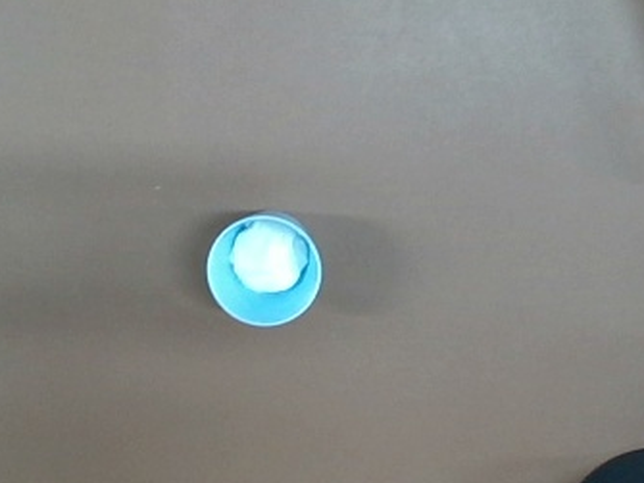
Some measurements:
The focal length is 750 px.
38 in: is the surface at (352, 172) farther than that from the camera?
no
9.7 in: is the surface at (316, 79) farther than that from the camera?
yes
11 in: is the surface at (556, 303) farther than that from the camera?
yes
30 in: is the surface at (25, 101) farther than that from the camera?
no
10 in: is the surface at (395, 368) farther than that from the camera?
yes
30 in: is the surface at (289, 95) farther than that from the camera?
no
